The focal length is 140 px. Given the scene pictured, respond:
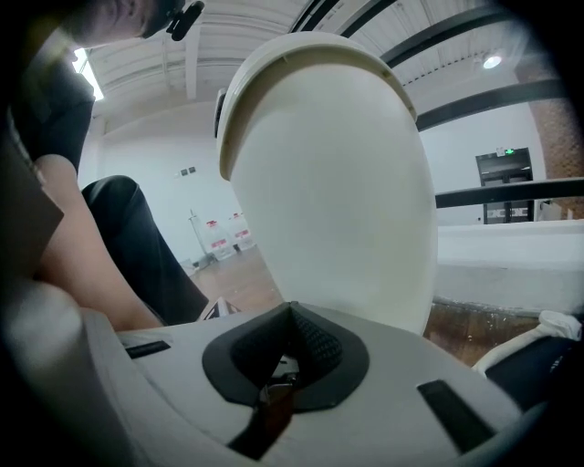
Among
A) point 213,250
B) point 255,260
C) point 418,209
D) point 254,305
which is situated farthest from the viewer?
point 213,250

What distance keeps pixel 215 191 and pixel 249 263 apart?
1.38 metres

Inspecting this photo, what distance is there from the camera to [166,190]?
5.209 ft

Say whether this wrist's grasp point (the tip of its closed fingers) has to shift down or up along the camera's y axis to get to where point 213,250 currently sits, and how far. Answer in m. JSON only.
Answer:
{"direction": "down", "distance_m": 0.201}

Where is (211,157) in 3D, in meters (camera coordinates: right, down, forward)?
(-1.272, -1.205, 1.872)

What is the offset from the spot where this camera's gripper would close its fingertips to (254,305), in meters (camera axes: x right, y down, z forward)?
(-0.157, 0.273, 0.459)

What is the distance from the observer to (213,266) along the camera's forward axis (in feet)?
5.17

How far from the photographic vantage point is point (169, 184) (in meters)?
1.60

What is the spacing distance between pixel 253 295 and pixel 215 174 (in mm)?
2022

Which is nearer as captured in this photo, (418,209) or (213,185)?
(418,209)

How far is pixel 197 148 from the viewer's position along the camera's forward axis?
1.76 metres

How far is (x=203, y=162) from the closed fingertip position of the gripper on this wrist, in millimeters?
2479

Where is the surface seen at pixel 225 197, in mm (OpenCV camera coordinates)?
(-1003, -541, 1985)

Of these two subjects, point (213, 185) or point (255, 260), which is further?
point (213, 185)

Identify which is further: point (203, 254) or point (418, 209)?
point (203, 254)

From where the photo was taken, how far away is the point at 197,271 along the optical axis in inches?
64.67

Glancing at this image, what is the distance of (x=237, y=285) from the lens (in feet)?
2.70

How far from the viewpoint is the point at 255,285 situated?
29.42 inches

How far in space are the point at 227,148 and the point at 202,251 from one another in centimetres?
213.3

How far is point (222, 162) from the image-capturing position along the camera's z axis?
0.14m

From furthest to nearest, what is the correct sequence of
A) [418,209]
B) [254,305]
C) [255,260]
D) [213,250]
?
1. [213,250]
2. [255,260]
3. [254,305]
4. [418,209]

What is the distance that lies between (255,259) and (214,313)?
1175mm

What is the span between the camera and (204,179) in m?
1.85

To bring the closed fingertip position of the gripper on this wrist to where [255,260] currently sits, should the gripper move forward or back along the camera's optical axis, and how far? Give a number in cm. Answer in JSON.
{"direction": "forward", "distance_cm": 114.1}

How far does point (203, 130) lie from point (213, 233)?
1769 millimetres

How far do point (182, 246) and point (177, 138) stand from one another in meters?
1.76

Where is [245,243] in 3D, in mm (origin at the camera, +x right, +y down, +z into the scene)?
(-675, 172, 1976)
